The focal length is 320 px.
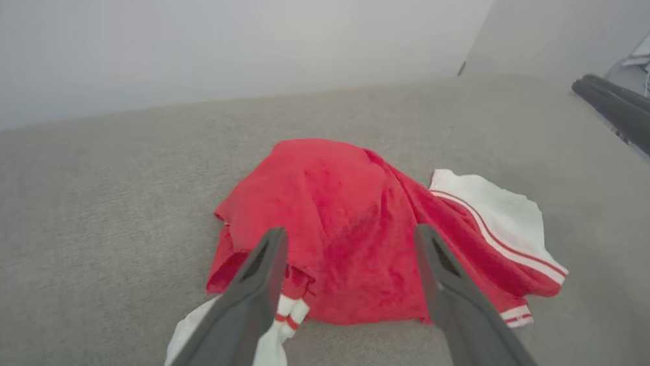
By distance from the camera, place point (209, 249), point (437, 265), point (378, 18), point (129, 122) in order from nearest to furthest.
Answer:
point (437, 265) → point (209, 249) → point (129, 122) → point (378, 18)

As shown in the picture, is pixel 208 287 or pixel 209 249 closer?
pixel 208 287

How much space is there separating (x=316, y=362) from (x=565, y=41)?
3.824 feet

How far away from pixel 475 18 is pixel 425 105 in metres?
0.36

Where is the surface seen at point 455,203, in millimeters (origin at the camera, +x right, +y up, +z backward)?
(128, -20, -301)

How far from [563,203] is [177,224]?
449 mm

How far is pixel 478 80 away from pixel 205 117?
471mm

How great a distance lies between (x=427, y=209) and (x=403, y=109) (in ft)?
0.72

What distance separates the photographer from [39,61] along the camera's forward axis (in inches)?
15.99

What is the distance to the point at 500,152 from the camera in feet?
1.37

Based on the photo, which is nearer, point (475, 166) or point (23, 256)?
point (23, 256)

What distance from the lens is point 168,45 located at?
45.7 centimetres

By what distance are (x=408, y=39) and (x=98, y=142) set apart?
557mm

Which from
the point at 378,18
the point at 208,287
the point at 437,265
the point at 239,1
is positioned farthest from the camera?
the point at 378,18

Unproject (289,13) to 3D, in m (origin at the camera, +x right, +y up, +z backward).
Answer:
(-0.055, 0.262, -0.494)

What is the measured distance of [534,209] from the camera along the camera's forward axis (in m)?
0.33

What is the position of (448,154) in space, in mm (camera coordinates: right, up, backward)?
(158, 36, -395)

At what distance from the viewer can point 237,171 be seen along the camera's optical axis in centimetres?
33.4

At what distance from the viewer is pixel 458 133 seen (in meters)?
0.43

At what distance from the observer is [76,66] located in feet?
1.41

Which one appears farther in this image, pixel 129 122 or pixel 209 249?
pixel 129 122

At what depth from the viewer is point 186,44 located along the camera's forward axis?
46.7 cm

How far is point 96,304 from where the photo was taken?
0.804 feet
